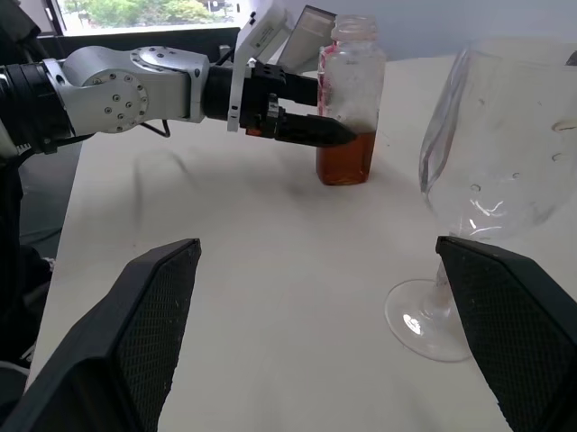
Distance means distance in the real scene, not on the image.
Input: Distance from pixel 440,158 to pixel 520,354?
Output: 11.6 cm
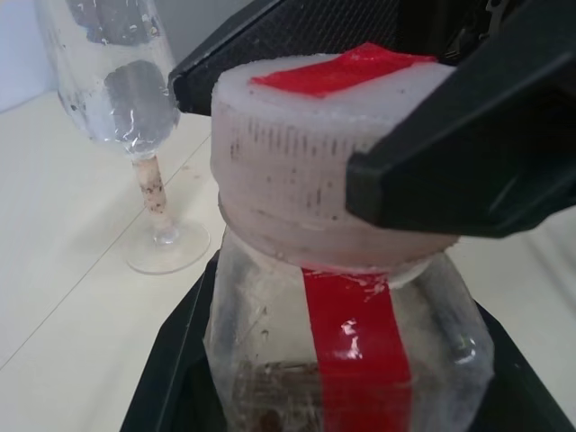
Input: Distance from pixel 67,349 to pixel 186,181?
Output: 20.6 cm
